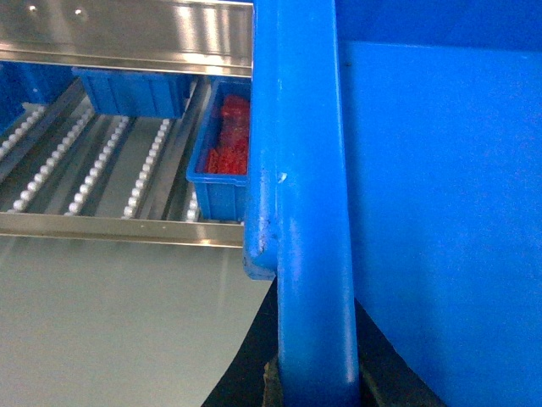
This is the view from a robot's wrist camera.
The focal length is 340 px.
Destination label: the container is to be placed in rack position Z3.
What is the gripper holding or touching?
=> The rim of a blue container
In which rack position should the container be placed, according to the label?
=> Position Z3
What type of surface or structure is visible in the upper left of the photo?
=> A metal frame with roller tracks
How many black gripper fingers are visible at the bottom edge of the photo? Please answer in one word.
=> Two
Does the point at <411, 285> or the smaller blue plastic bin @ <222, 182> sit farther from the camera?
=> Farther: the smaller blue plastic bin @ <222, 182>
